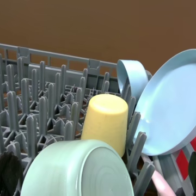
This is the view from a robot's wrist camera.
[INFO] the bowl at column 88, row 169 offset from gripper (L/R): Left by 13 mm
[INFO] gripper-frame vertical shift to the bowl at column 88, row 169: Down by 48 mm
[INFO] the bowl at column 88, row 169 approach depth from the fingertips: 38 mm
